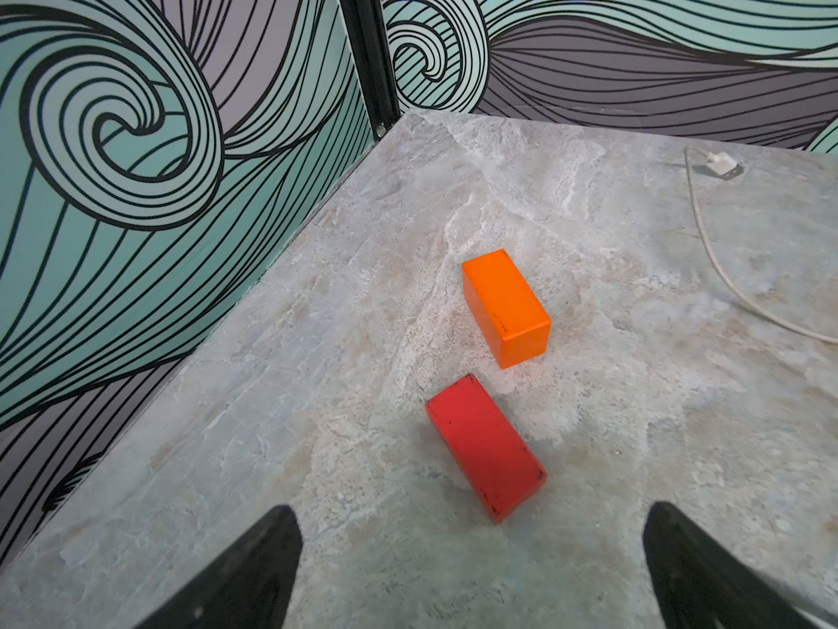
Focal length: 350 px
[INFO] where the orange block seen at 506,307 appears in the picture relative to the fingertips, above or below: Above.
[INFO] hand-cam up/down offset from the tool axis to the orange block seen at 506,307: 7 mm up.
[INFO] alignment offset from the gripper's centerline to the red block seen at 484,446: 7 mm to the right / 36 mm down.
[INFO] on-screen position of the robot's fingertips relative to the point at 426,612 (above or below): Above.
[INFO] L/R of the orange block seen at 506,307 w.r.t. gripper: Right.
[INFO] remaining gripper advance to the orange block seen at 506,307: 112 mm.
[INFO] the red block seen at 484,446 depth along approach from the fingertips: 60 mm.
